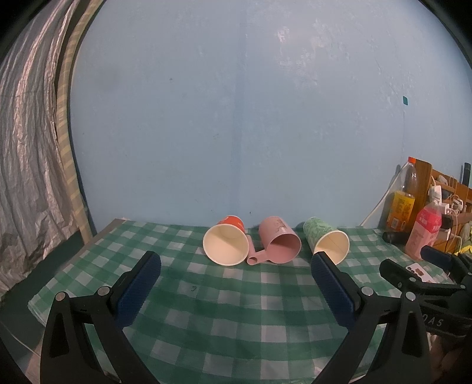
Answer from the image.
Input: The orange paper cup located at <227, 243> less wide than 50 mm?
Output: No
Input: Which one's further back, the green checked table located at <236, 310> or the pink plastic mug located at <280, 243>?
Output: pink plastic mug
Input: How distant is the green checked table located at <236, 310> from the pink plastic mug located at <280, 243>? (in millimetres)
Output: 194
Input: How far does the camera sit from the orange paper cup located at <227, 243>? (in millimetres)
Output: 367
